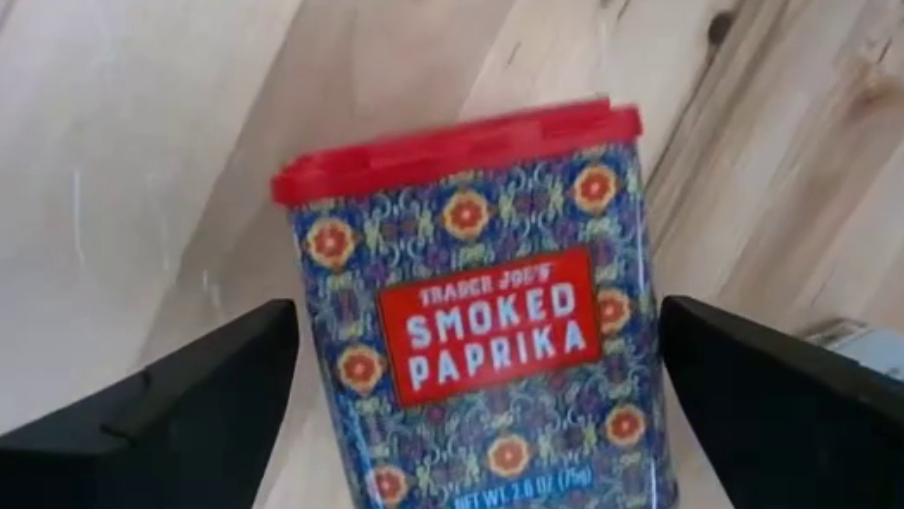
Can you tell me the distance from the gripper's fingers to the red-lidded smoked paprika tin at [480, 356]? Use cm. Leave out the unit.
1.6

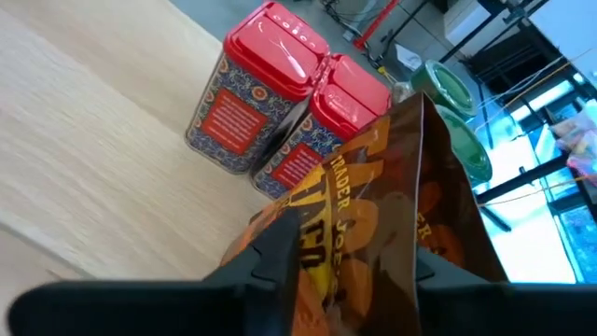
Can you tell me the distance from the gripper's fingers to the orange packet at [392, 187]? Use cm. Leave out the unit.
3.8

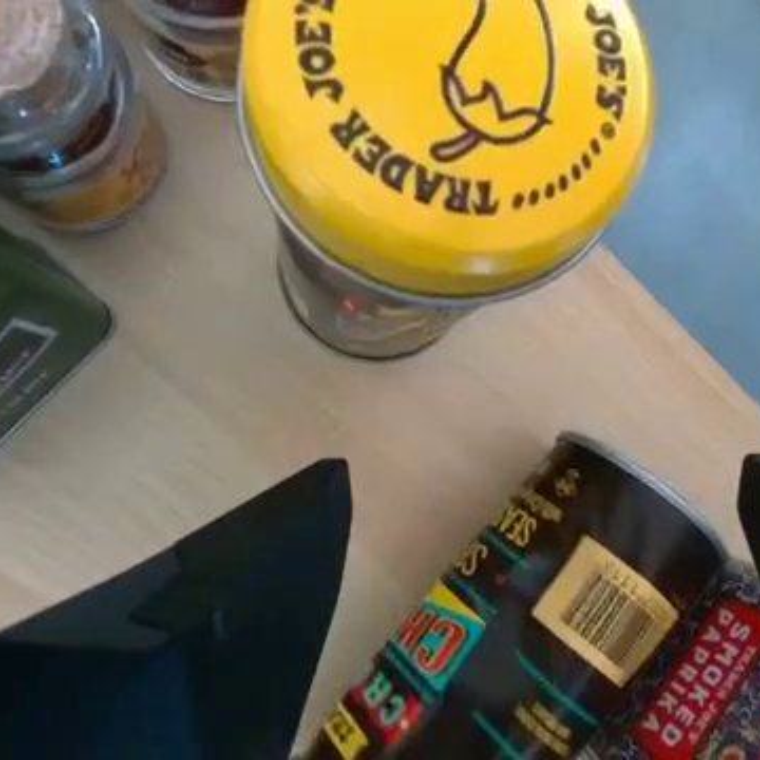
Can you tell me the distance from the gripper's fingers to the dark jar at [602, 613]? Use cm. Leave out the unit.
4.9

